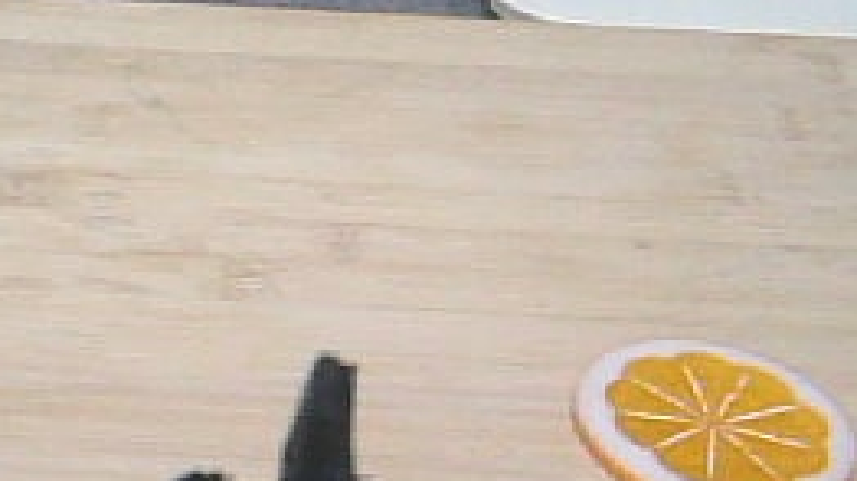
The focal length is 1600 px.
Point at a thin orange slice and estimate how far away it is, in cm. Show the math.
Location: (714, 430)
Edges: (575, 396), (855, 466)
Size in the image = sqrt((855 - 575)^2 + (466 - 396)^2) = 289 px
Physical size: about 5.8 cm
Depth = focal length * physical size / size in the image = 1600 * 5.8 / 289 = 32.1 cm
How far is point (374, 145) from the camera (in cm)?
44.5
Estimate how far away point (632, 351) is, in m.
0.36
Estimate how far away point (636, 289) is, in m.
0.39
